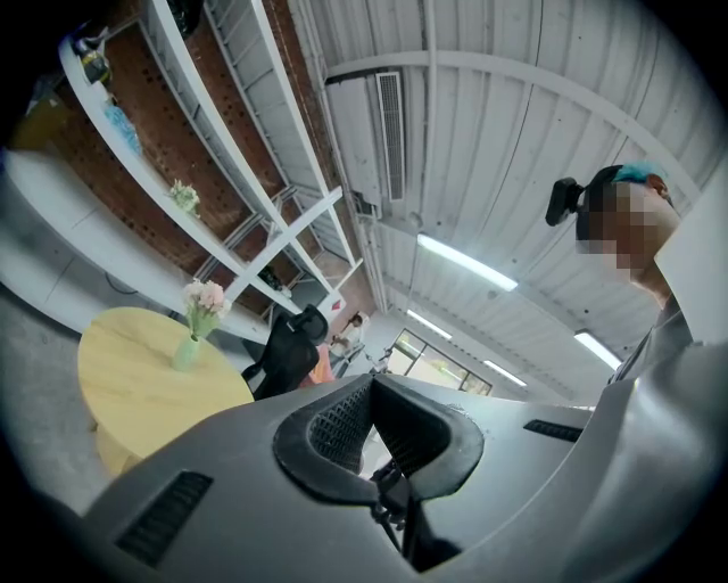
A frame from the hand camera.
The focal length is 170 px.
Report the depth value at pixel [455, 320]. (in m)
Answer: 3.53
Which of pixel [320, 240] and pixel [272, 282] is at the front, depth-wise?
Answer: pixel [272, 282]
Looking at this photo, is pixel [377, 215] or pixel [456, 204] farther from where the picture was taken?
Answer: pixel [377, 215]
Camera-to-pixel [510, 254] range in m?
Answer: 1.62
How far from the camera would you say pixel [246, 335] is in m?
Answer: 1.23
